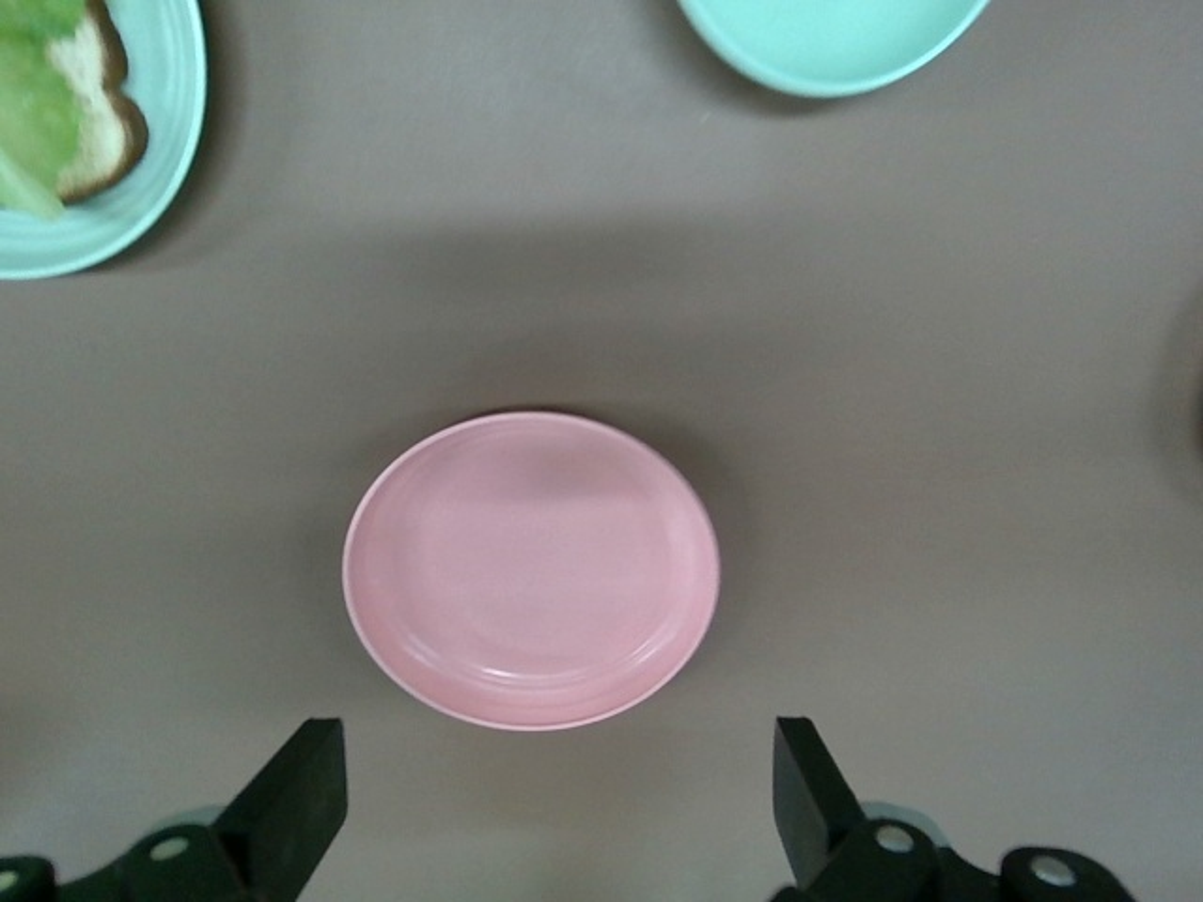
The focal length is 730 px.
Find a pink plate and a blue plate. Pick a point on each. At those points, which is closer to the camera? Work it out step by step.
Pink plate: pixel (532, 555), depth ≈ 40.4 cm
Blue plate: pixel (160, 29), depth ≈ 29.2 cm
Compare the depths: 29.2 < 40.4
Closer to the camera: blue plate
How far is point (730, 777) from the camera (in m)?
0.48
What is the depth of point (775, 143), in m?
0.33
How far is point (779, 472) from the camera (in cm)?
39.5
